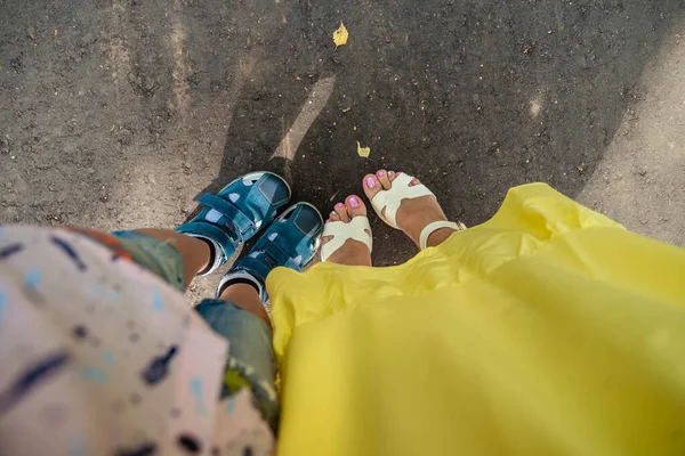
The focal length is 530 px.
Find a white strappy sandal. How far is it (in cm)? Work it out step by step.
Location: (407, 194)
Opposite edges: (380, 190), (461, 229)
Apparent span = √((461 − 380)² + (229 − 190)²) = 90 px
Actual span ≈ 14.4 cm
Depth = focal length × actual span ÷ apparent span = 530 × 14.4 ÷ 90 = 84.8 cm
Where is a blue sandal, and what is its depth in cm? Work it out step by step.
Location: (236, 213)
Opposite edges: (199, 274), (282, 178)
Apparent span = √((282 − 199)² + (274 − 178)²) = 127 px
Actual span ≈ 20.4 cm
Depth = focal length × actual span ÷ apparent span = 530 × 20.4 ÷ 127 = 85.1 cm
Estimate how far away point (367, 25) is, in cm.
83.6
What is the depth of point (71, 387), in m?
0.334
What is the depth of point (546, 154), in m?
0.866
